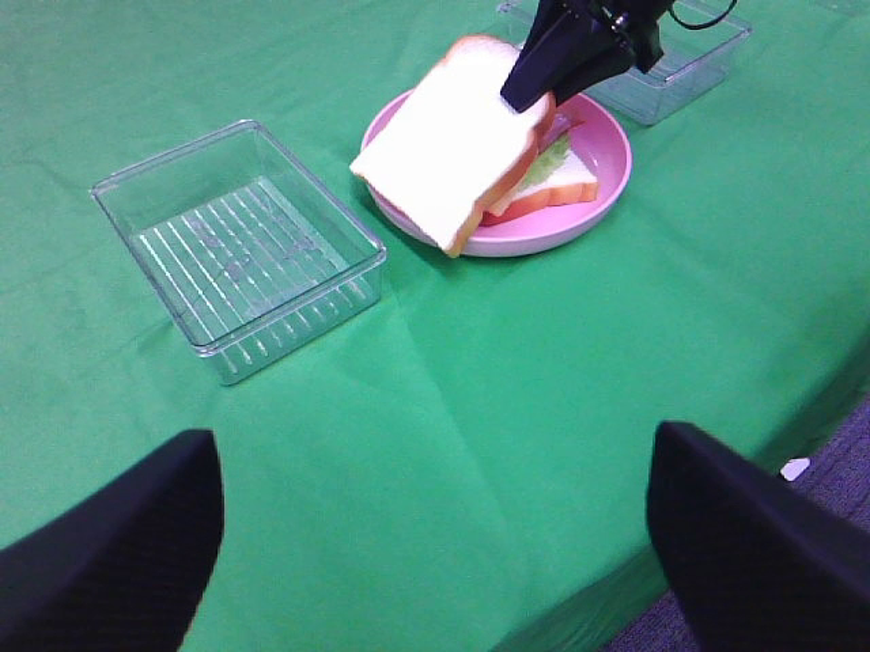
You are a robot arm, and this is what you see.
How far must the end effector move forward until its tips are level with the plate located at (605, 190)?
Still 40.3 centimeters.
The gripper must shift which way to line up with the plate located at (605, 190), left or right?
Confirmed: right.
